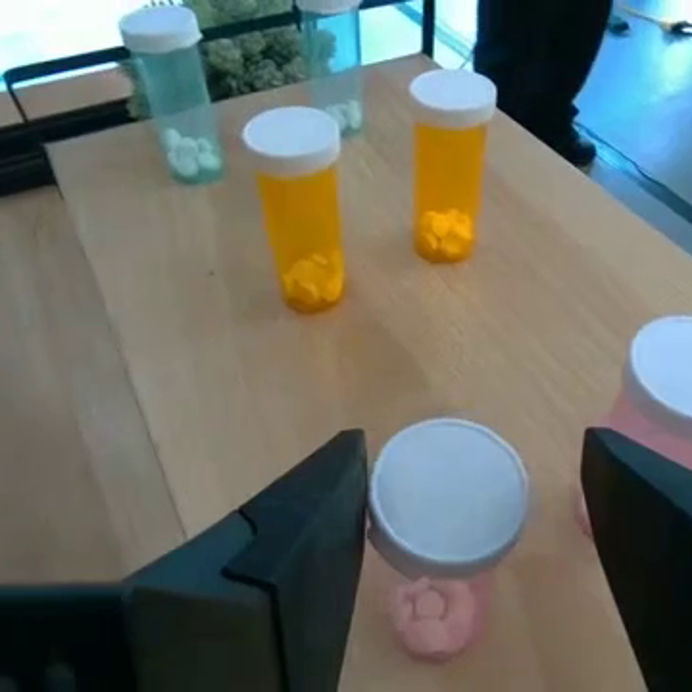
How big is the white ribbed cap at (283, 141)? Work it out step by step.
True size ~ 2.5 cm
Edges: (245, 141), (339, 141)
Size in the image = 339 - 245 = 94 px
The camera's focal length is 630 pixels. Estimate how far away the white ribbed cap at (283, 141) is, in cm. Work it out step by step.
Depth = focal length * true size / size in the image = 630 * 2.5 / 94 = 16.8 cm
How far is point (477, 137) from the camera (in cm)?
19.2
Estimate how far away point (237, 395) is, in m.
0.19
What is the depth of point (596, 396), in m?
0.19
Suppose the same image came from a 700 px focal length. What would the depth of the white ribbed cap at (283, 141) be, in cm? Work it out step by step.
Depth = focal length * true size / size in the image = 700 * 2.5 / 94 = 18.6 cm
